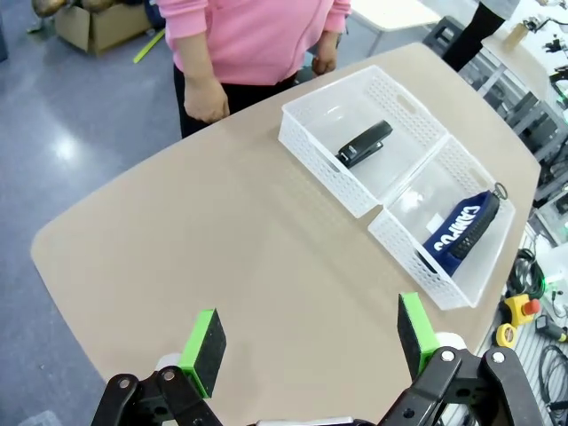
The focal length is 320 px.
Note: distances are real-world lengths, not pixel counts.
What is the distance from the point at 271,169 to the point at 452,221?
13.75 inches

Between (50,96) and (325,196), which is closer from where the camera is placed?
(325,196)

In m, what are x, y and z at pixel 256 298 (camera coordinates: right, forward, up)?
(-0.037, 0.415, -0.107)

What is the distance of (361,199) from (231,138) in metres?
0.234

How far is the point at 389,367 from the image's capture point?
417 mm

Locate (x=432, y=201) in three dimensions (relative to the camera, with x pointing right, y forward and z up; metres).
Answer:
(0.287, 0.583, 0.031)

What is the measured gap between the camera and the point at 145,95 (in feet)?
5.429

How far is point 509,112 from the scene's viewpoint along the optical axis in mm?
2445

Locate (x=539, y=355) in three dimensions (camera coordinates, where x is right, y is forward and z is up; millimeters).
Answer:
(735, 657, -398)

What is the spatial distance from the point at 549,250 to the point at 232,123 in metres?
0.981

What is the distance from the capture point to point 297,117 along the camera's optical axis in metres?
0.530

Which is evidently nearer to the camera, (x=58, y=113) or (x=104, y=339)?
(x=104, y=339)

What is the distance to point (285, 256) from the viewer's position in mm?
454

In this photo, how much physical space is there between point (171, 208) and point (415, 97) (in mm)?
655

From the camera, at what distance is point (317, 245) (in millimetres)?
475

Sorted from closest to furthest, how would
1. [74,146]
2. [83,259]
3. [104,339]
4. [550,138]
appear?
[104,339]
[83,259]
[74,146]
[550,138]

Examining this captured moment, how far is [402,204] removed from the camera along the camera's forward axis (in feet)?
1.828

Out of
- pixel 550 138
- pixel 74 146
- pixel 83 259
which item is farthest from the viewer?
pixel 550 138

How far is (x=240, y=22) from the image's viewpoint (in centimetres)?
54.5

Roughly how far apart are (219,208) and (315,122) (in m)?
0.257

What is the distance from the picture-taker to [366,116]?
64.0cm

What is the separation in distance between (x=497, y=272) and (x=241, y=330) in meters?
0.524

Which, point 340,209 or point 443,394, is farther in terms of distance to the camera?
point 340,209
